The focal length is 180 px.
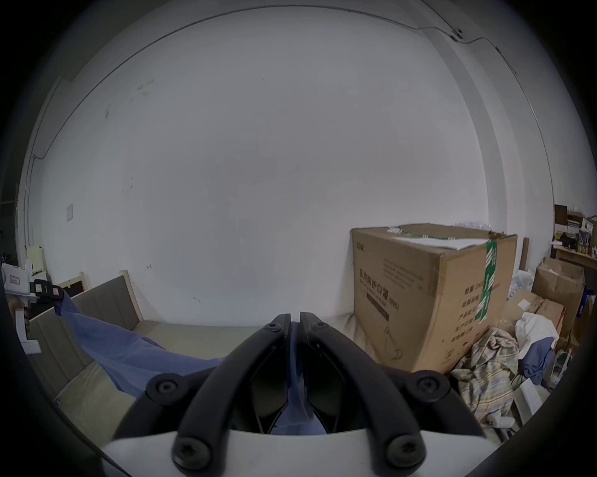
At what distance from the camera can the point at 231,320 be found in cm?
94.3

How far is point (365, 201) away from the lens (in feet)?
2.86

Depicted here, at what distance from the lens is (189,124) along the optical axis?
77.5 cm

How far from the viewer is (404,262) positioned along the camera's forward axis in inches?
17.57

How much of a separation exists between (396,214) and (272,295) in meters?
0.82

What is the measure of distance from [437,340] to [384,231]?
1.744 feet

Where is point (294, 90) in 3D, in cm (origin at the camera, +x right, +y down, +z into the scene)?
(-2.1, -84.1, 77.2)

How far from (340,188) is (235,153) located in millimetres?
575

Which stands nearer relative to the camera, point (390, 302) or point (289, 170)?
point (390, 302)

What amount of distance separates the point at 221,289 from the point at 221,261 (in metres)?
0.17

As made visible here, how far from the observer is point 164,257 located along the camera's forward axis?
2.877 ft

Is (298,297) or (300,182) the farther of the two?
(298,297)

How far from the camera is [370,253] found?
2.238ft

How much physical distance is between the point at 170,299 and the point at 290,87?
58.86 inches

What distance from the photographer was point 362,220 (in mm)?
888

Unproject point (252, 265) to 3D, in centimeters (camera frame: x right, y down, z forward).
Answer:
(-23.9, 13.7, 90.0)

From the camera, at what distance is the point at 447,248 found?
1.081ft

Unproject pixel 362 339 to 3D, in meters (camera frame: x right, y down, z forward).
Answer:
(0.301, 0.478, 0.714)

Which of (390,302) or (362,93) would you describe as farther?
(362,93)

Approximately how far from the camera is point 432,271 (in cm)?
32.2

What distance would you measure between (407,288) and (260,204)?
0.73m
